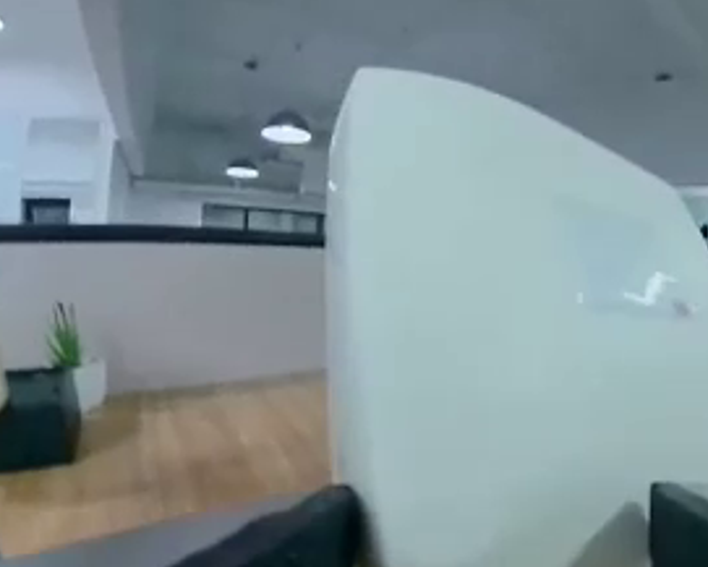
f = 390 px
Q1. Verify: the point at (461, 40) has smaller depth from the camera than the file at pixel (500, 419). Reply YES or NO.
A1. NO

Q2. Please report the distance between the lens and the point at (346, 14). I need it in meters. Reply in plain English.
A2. The estimated depth of the point at (346, 14) from the camera is 3.548 m.

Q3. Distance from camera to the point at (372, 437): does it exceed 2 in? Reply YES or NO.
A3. YES

